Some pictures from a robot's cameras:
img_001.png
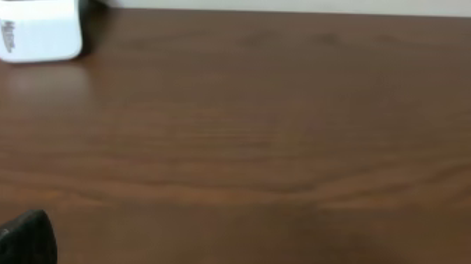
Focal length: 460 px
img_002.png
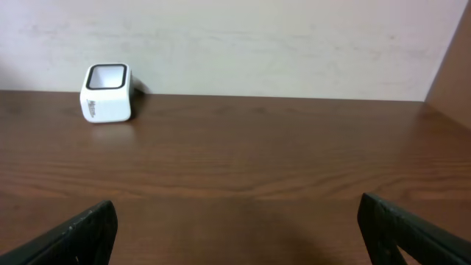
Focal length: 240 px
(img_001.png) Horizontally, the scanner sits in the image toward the left.
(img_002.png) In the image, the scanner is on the left.
